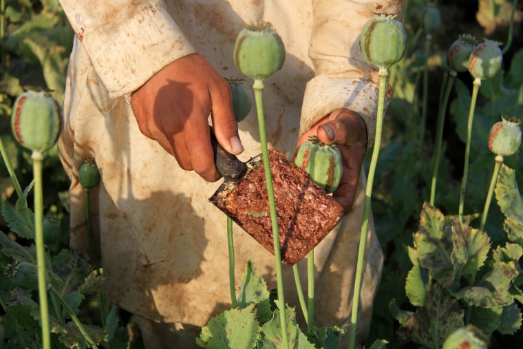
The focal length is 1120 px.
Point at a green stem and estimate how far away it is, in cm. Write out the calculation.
Location: (468, 146)
Edges: (460, 221), (476, 78)
Size in the image = sqrt((476 - 460)^2 + (221 - 78)^2) = 144 px
Actual size: about 15.8 cm
Distance = focal length * actual size / size in the image = 1120 * 15.8 / 144 = 122.9 cm
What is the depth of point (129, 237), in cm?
127.1
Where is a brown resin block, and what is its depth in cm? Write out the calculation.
Location: (290, 207)
Edges: (224, 182), (330, 229)
Size in the image = sqrt((330 - 224)^2 + (229 - 182)^2) = 116 px
Actual size: about 10.7 cm
Distance = focal length * actual size / size in the image = 1120 * 10.7 / 116 = 103.3 cm
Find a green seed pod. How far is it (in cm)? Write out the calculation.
Location: (36, 120)
Edges: (34, 90), (38, 151)
Size in the image = sqrt((38 - 34)^2 + (151 - 90)^2) = 61 px
Actual size: about 4.4 cm
Distance = focal length * actual size / size in the image = 1120 * 4.4 / 61 = 80.8 cm
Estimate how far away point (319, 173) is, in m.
1.002
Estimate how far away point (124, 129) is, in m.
1.208
